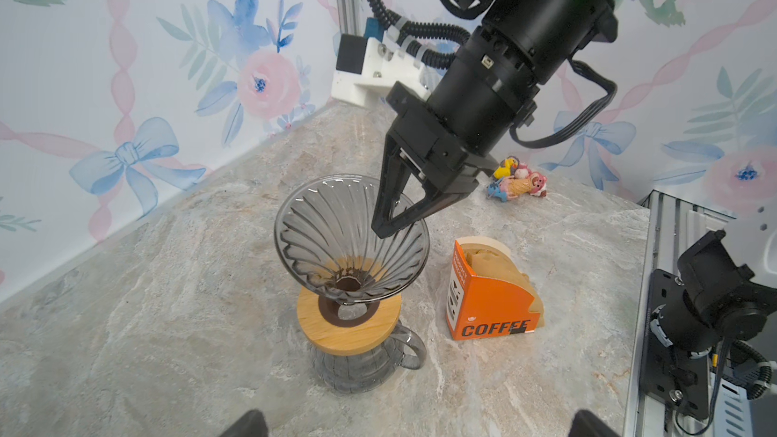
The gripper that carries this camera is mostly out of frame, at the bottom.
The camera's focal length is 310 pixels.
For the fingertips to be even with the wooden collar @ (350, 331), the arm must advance 0.165m.
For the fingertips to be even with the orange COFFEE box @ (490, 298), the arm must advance 0.227m.
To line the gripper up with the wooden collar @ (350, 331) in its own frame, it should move 0.063m to the left and 0.108m down.
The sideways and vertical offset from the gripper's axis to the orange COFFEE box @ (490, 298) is 0.081m to the right and 0.120m down.
